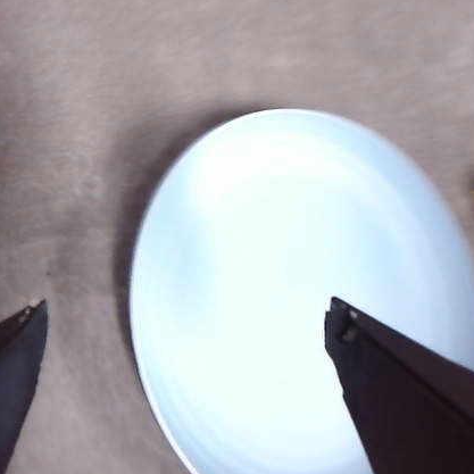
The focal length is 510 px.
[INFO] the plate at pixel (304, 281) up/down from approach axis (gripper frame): 5.7 cm down
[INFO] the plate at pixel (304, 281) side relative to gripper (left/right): Right
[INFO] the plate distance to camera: 27.0 cm
